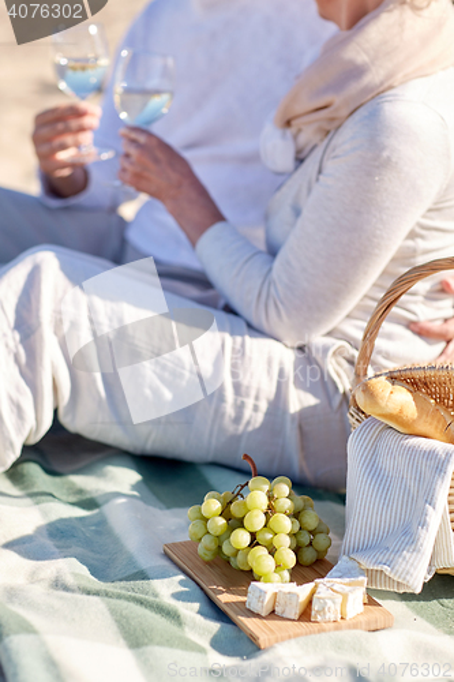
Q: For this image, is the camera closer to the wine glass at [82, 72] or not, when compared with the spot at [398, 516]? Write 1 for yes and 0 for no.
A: 0
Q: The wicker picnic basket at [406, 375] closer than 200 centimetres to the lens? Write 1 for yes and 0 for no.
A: 1
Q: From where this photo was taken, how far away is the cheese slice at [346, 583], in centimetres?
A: 119.2 centimetres
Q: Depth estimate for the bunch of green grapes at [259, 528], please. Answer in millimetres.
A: 1238 millimetres
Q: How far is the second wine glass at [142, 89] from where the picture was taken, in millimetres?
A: 1670 millimetres
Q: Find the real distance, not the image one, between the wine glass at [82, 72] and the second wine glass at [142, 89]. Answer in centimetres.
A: 11.4 centimetres
